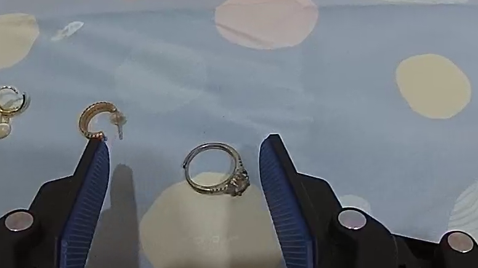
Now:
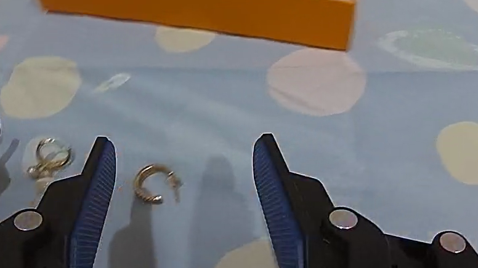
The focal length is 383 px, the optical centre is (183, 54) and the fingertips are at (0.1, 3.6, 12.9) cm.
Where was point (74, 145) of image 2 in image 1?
[29, 92]
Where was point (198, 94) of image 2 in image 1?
[148, 35]
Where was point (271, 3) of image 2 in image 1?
out of view
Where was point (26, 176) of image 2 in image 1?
out of view
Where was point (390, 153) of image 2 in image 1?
[343, 85]
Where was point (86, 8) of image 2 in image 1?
out of view
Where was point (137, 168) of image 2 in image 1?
[82, 108]
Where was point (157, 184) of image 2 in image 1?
[101, 122]
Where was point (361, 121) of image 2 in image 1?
[310, 53]
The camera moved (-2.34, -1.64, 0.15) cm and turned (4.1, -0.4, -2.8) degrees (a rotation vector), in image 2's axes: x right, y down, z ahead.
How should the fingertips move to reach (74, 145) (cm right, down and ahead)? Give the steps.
Match in image 1: (29, 92)
Lens distortion: too large to triangulate
Depth by eye ≈ 17.5 cm
Right of the camera ≈ -5.2 cm
Down from the camera ≈ 4.4 cm
From the fingertips = (right, down, depth) − fingertips = (-5.2, 4.4, 17.5) − (0.1, 3.6, 12.9) = (-5.3, 0.8, 4.6) cm
If I closed now, would that point be between the fingertips? no
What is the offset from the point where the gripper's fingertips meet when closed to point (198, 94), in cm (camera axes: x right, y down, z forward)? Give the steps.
Match in image 1: (148, 35)
Lens distortion: small
Corrected for the turn = (148, 35) rotated by (-4.1, 0.4, 2.8) degrees = (151, 61)
Shift in x = 151 − 198 = -47 px
Pixels from centre = 151 − 183 = -32 px
Depth = (focal length × move right − pixels from centre × move ahead) ÷ shift = (383 × (-2.34) − (-32) × 0.15) ÷ (-47) = (-896.22 − (-4.8)) ÷ (-47) = -891.42 ÷ (-47) = 19.0 cm
Right of the camera = (x − centre x) × depth ÷ focal length = (198 − 183) × 19.0 ÷ 383 = 0.7 cm
Down from the camera = (y − centre y) × depth ÷ focal length = (94 − 54) × 19.0 ÷ 383 = 2.0 cm
From the fingertips = (right, down, depth) − fingertips = (0.7, 2.0, 19.0) − (0.1, 3.6, 12.9) = (0.6, -1.6, 6.1) cm
If I closed now, would that point be between the fingertips? no
